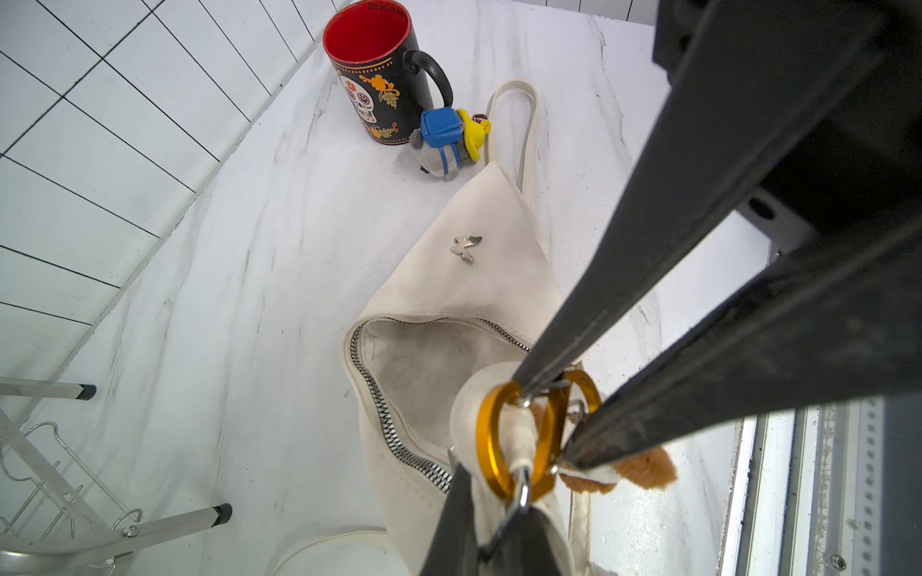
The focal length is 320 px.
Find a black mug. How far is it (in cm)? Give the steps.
Location: (379, 61)
Endpoints: (346, 91), (419, 51)
Apparent span = sqrt((419 - 346)^2 + (91 - 51)^2) = 83 px
Physical span: about 9.4 cm
Distance = focal length * physical span / apparent span = 320 * 9.4 / 83 = 36.2 cm
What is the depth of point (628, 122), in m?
0.412
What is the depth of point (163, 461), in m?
0.321
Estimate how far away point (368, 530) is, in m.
0.289
